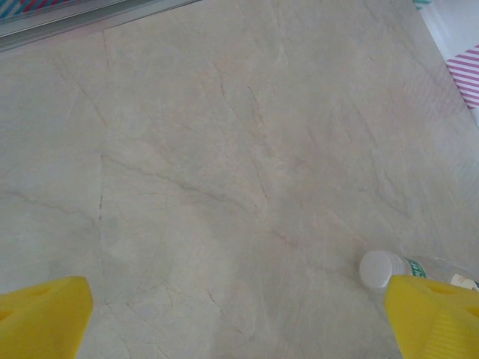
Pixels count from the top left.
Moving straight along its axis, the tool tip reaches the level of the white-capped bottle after 0.146 meters.
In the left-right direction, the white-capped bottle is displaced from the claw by 0.137 meters right.
